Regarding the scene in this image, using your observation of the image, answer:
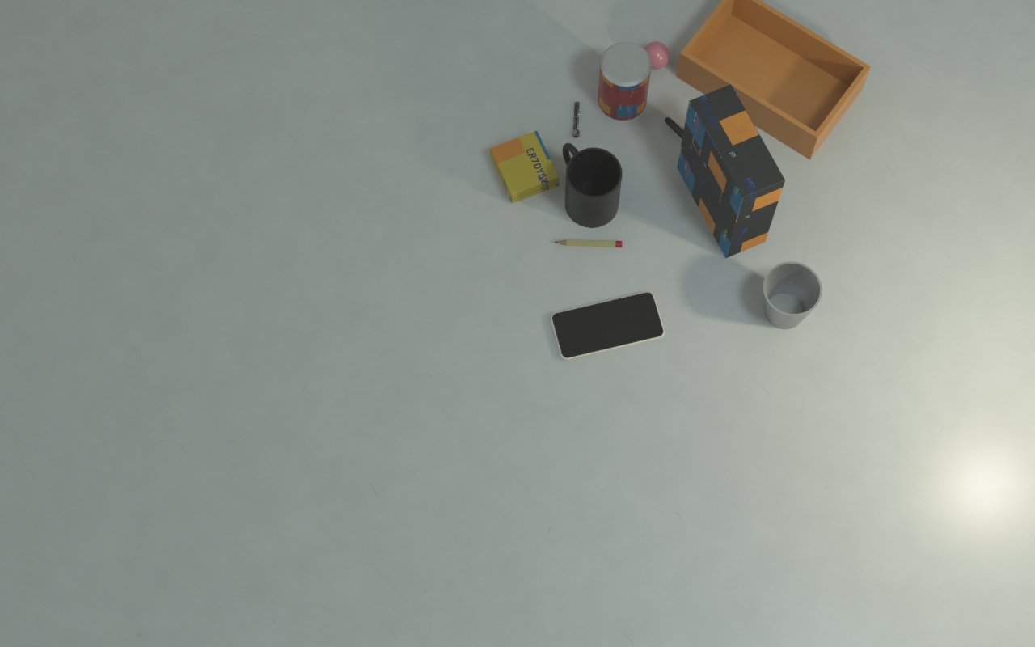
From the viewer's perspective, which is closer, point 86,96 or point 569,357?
point 569,357

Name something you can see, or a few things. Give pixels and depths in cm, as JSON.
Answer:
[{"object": "can", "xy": [623, 81], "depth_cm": 229.4}, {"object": "mug", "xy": [591, 185], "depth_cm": 235.2}]

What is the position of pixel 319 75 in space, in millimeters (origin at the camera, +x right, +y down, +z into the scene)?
(-300, -376, 2429)

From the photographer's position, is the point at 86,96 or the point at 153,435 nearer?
the point at 153,435

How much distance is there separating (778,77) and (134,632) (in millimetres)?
1229

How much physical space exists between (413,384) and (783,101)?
0.70m

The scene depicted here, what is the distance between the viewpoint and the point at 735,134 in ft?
7.08

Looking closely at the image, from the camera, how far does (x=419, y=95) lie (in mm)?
2414

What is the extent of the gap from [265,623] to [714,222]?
0.84 m

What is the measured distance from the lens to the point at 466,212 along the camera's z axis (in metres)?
2.34

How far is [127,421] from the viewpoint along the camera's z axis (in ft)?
7.32

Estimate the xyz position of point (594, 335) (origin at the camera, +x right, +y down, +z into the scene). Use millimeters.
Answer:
(109, 17, 2263)

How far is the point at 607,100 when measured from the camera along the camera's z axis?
2.35m

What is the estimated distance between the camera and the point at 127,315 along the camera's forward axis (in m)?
2.29

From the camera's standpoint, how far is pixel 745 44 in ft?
8.00

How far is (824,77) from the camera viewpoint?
2415 mm

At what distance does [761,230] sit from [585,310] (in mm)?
273
